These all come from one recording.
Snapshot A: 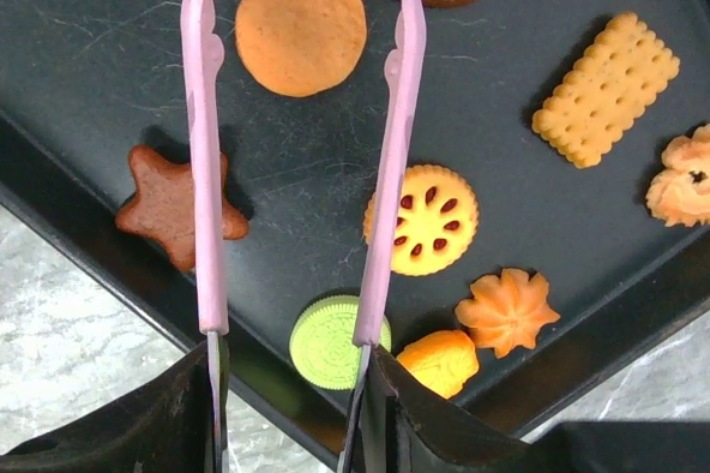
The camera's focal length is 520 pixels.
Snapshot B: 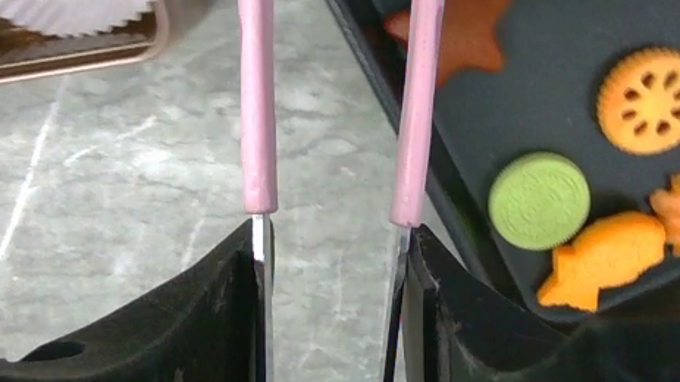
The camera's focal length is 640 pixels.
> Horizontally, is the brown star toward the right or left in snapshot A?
Left
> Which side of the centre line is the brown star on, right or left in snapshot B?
Right
